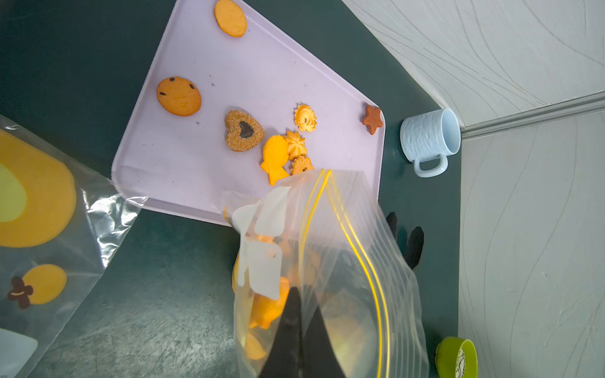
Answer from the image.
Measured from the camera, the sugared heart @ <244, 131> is 26.8 cm away.
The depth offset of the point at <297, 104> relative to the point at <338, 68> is -5.8 cm.
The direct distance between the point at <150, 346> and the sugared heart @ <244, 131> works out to 23.1 cm.
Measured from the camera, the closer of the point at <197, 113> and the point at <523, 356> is the point at <197, 113>.
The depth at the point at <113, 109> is 20.5 cm.
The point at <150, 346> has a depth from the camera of 20.6 cm.
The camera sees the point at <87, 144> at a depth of 19.3 cm.
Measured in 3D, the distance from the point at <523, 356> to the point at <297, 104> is 72.6 cm.
